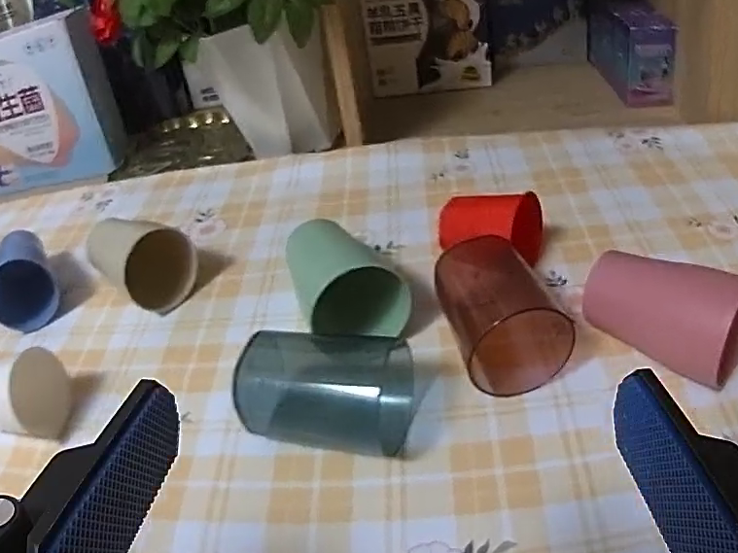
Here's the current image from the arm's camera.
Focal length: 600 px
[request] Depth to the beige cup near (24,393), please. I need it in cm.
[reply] Looks like 34.2 centimeters.
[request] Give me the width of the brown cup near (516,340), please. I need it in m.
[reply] Maybe 0.059 meters.
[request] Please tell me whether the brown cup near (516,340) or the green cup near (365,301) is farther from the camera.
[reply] The more distant is the green cup.
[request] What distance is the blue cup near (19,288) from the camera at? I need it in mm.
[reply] 485 millimeters or so.
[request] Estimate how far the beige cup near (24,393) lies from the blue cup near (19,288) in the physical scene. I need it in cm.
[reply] Approximately 18.4 centimeters.
